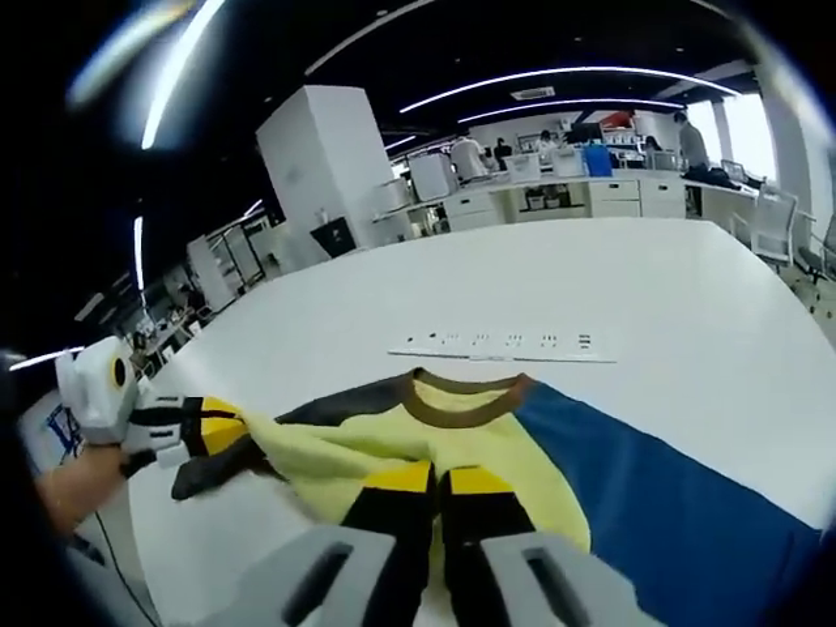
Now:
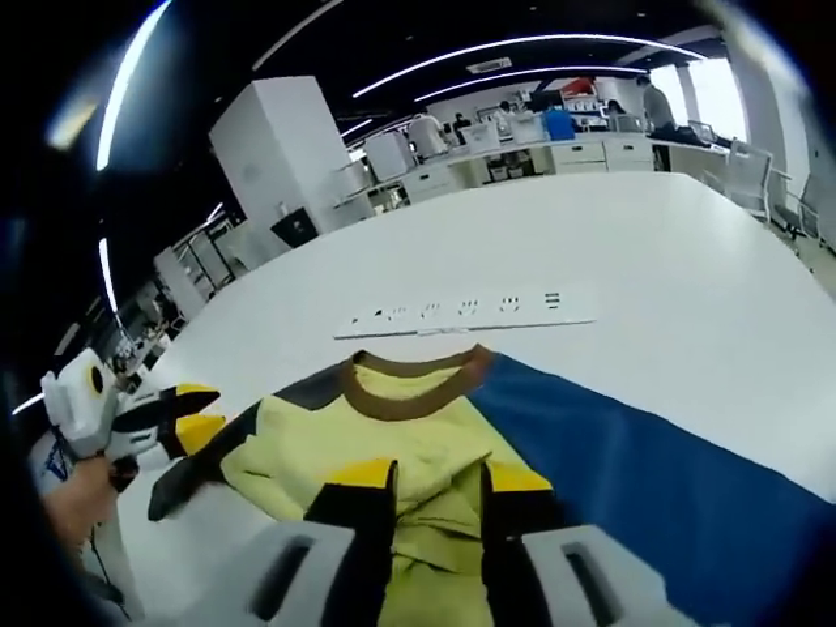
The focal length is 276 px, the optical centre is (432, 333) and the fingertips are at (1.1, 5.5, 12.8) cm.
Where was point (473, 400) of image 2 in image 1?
[518, 417]
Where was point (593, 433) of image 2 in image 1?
[607, 450]
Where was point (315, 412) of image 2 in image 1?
[374, 415]
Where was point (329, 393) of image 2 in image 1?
[388, 401]
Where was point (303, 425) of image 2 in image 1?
[363, 425]
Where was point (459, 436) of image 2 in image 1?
[504, 446]
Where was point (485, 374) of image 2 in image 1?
[527, 397]
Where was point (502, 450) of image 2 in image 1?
[540, 459]
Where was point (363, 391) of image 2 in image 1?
[421, 402]
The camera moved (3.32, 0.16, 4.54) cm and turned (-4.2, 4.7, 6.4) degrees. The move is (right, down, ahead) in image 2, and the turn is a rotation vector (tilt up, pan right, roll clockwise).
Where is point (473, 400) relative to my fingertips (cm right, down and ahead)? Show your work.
In image 1: (518, 417)
Lens distortion: too large to triangulate
Depth by eye ≈ 18.6 cm
Right of the camera ≈ 2.8 cm
Down from the camera ≈ 4.7 cm
Offset = (right, down, depth) - fingertips = (2.8, 4.7, 18.6) - (1.1, 5.5, 12.8) = (1.7, -0.8, 5.8) cm
If I closed now, would that point be between the fingertips? no
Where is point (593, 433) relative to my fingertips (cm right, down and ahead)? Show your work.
In image 1: (607, 450)
Lens distortion: too large to triangulate
Depth by eye ≈ 13.7 cm
Right of the camera ≈ 9.6 cm
Down from the camera ≈ 6.0 cm
Offset = (right, down, depth) - fingertips = (9.6, 6.0, 13.7) - (1.1, 5.5, 12.8) = (8.5, 0.5, 0.9) cm
If I closed now, would that point be between the fingertips? no
